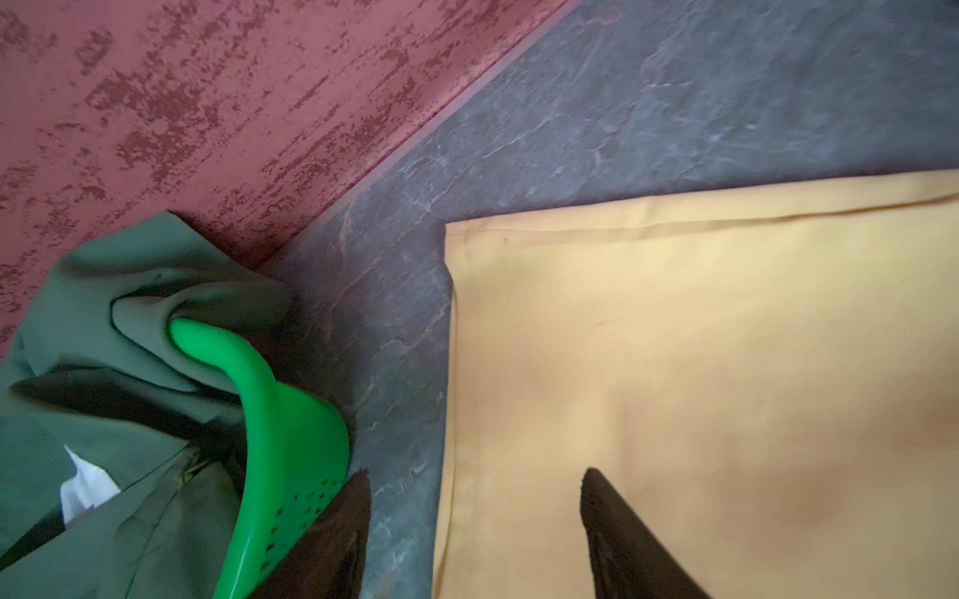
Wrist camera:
What's the approach distance from the fingertips to the bright green perforated basket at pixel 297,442 (centimetres)? Answer in JSON.
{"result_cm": 6.5}
Determine whether the cloth at pixel 714,344 is within 6.1 centimetres of the end-effector fingertips. Answer in JSON.
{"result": false}
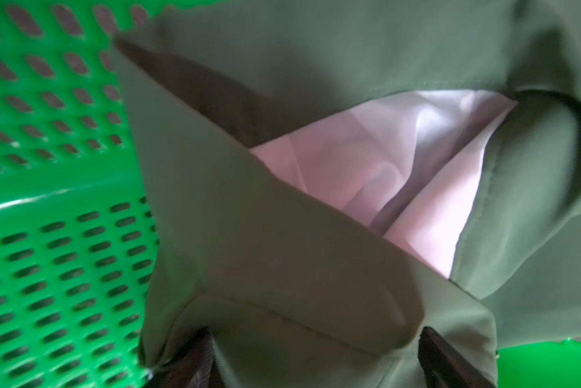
What's the approach distance from the fingertips to the cloth at pixel 572,263 (centimetres)? Answer in JSON.
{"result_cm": 2.9}
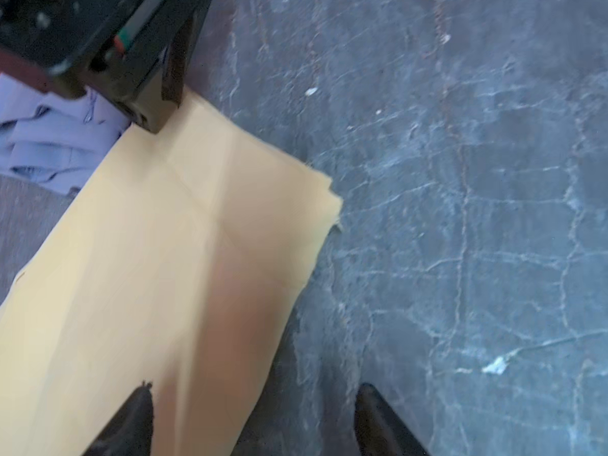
What's the approach distance from the fingertips to the cloth at pixel 160,285 (centimetres)? Answer in JSON.
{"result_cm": 8.9}
